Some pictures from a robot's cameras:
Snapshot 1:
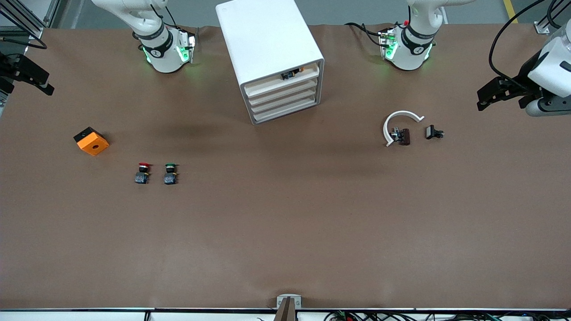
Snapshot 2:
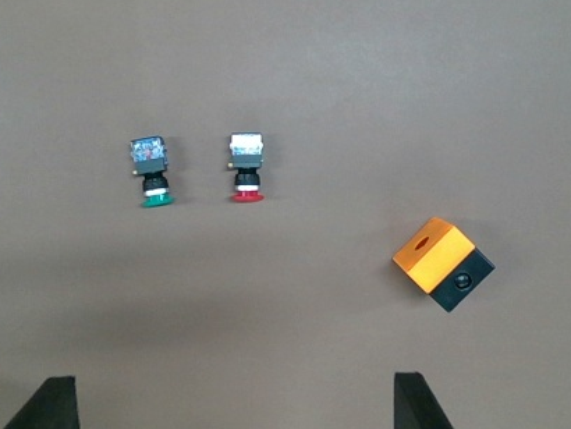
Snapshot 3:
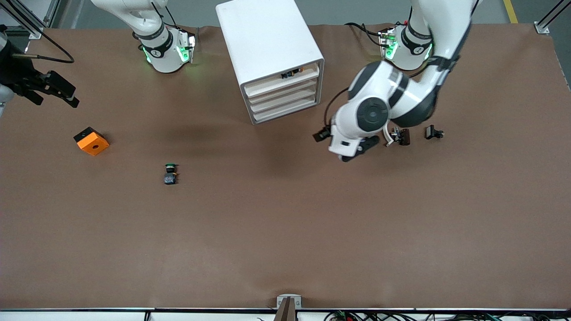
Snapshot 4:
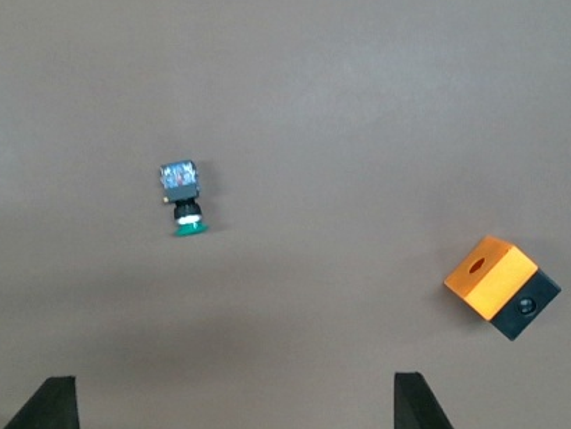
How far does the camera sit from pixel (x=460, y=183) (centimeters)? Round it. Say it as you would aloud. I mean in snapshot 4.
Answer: Sixty centimetres.
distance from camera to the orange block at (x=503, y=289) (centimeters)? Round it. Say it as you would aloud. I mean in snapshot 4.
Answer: Fifty-three centimetres.
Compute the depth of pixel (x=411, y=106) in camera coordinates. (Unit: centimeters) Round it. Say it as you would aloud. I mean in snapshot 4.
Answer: Fifty-nine centimetres.
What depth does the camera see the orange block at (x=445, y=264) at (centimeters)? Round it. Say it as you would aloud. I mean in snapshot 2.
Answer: Fifty-eight centimetres.
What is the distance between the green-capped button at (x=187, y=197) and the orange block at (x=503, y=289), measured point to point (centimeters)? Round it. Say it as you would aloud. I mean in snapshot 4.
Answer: Thirty-three centimetres.
